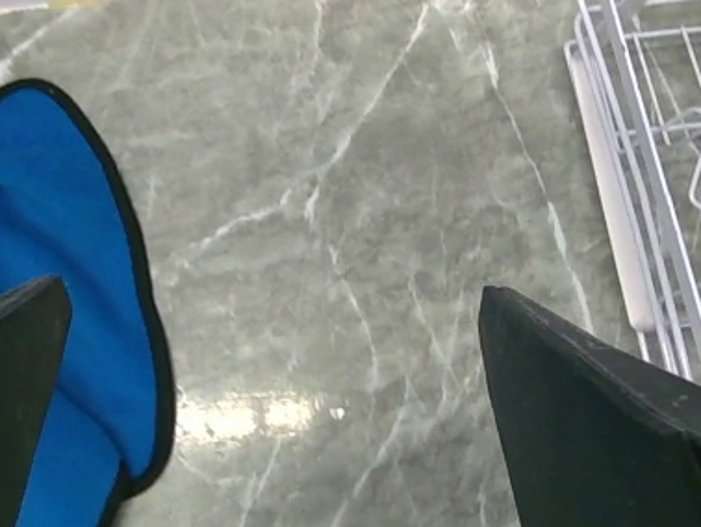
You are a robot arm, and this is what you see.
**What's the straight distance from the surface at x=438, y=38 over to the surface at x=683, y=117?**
6.1 inches.

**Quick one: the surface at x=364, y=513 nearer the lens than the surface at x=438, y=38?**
Yes.

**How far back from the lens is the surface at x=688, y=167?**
17.4 inches.

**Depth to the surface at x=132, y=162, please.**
16.9 inches.

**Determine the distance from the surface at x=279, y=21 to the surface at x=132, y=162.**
5.1 inches.

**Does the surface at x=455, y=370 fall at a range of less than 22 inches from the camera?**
Yes.

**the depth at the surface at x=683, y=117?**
17.5 inches.

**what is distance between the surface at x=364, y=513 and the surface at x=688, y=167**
10.8 inches.

